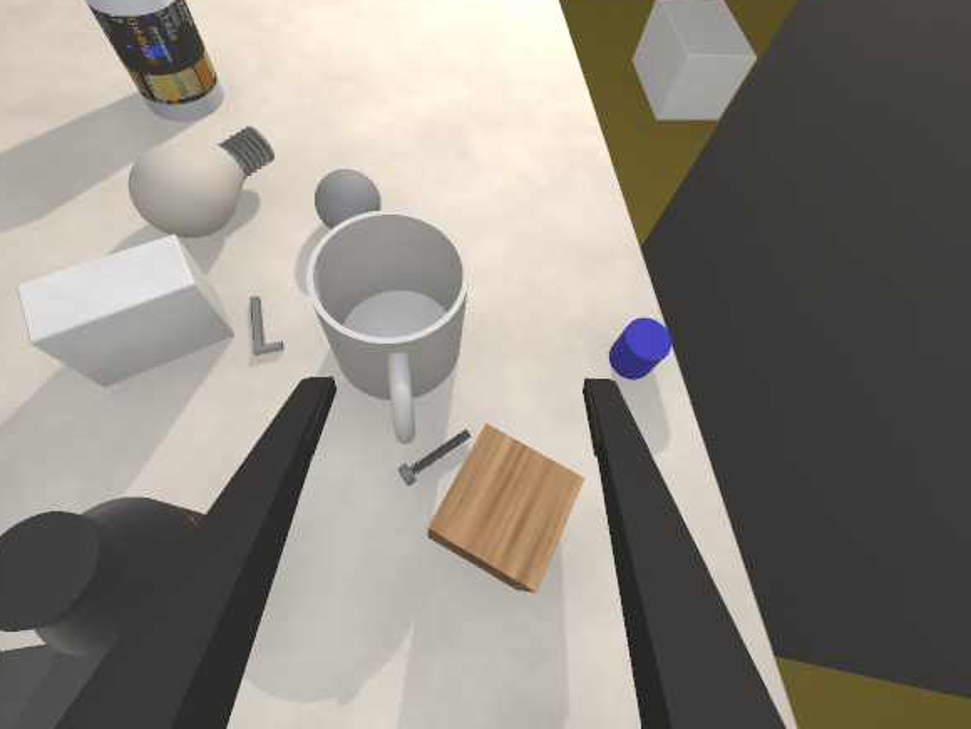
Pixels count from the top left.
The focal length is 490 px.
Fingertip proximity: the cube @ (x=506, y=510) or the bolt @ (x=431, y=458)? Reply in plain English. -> The cube — that one's closer.
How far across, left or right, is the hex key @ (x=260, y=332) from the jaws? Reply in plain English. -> 13.4 cm left, roughly.
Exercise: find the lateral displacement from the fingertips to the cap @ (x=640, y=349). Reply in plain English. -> Best guess: 9.5 cm right.
